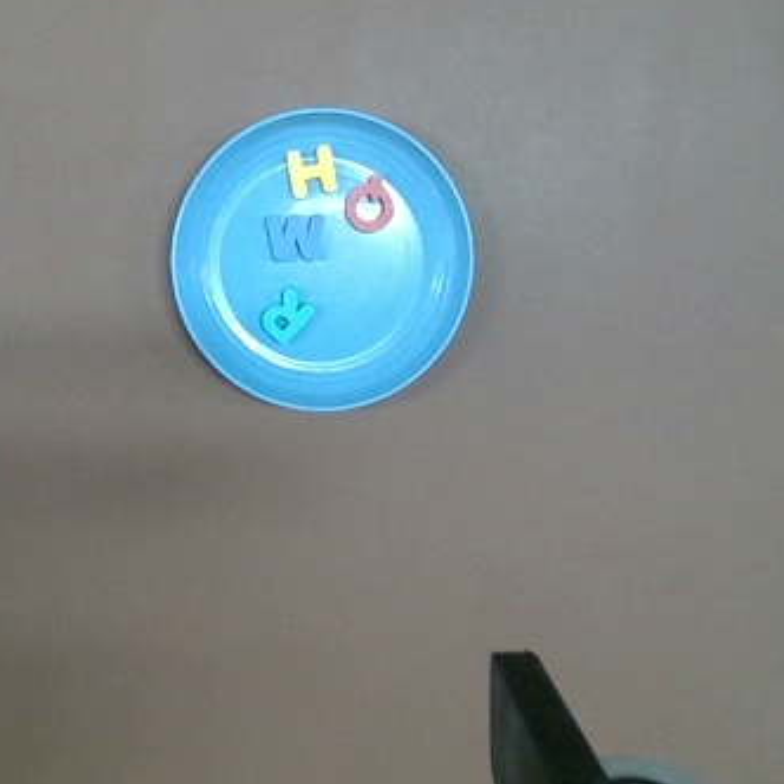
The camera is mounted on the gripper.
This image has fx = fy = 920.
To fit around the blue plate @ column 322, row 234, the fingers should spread 20 cm.
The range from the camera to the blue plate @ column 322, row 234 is 61 cm.
